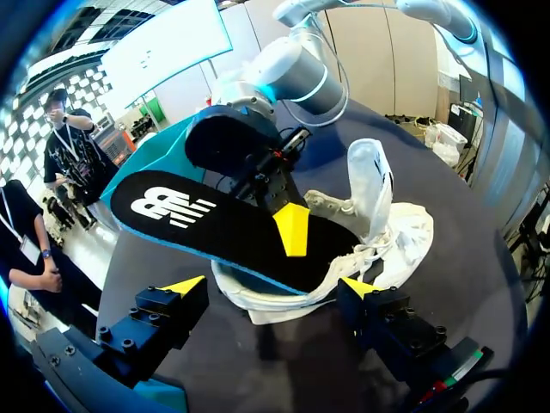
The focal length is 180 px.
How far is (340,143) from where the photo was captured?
438mm

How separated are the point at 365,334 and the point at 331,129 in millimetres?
554

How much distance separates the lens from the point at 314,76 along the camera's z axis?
0.221m

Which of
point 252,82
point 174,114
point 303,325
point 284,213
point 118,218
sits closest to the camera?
point 118,218

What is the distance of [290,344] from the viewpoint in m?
0.181

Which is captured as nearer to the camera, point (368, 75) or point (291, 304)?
point (291, 304)

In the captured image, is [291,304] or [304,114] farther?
[304,114]

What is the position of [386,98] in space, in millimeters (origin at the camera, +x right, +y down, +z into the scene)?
(1488, -1479, 1709)

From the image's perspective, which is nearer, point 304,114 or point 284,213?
point 284,213

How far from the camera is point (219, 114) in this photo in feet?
0.465

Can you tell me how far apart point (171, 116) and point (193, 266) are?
2.690 meters

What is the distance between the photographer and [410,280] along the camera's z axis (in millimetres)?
185

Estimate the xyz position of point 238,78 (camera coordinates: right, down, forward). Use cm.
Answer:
(-6.0, -22.8, 25.0)

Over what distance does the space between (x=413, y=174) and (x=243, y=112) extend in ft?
1.183

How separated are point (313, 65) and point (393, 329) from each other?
318 mm

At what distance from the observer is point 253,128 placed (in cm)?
16.1

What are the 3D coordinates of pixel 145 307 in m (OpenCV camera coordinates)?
(-0.055, 0.041, 0.055)

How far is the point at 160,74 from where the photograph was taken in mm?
895

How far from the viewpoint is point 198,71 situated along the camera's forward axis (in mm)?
1676

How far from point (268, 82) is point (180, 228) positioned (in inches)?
9.90

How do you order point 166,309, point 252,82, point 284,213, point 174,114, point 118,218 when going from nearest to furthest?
point 166,309 → point 118,218 → point 284,213 → point 252,82 → point 174,114

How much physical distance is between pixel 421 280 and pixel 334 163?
0.300 meters

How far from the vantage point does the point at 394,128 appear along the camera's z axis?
1.437 ft
